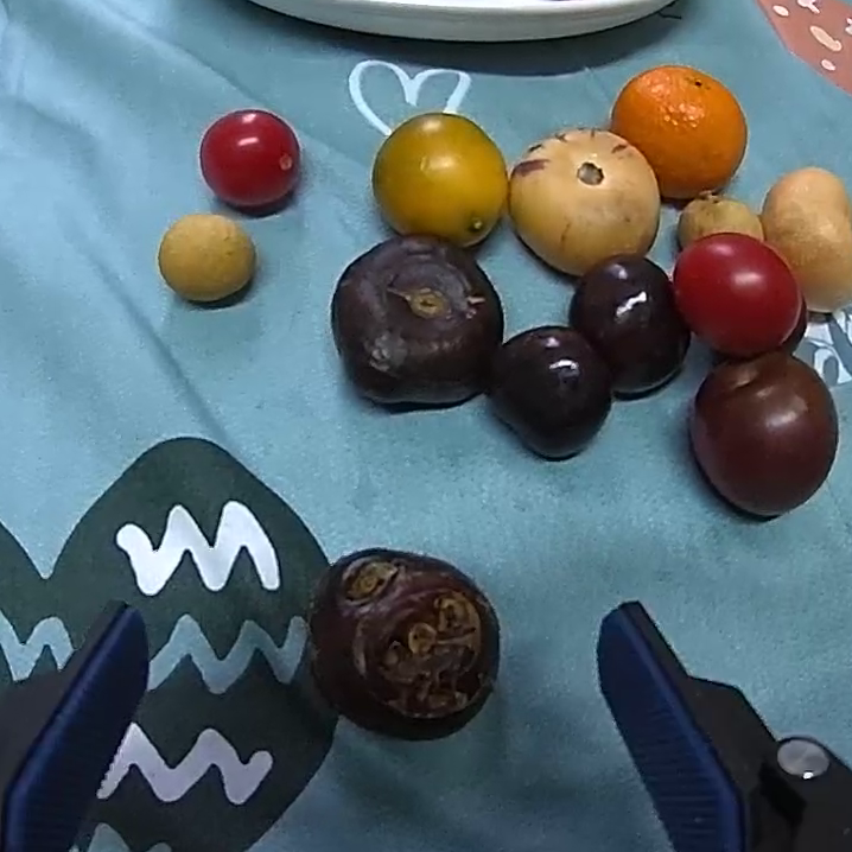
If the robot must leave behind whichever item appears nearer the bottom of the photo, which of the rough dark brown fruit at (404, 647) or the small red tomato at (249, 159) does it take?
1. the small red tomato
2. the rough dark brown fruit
1
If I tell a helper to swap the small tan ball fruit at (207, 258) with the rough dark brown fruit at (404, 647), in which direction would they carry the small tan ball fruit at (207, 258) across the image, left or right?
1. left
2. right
2
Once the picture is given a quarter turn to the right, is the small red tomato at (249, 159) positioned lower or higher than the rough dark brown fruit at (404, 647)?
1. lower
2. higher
2
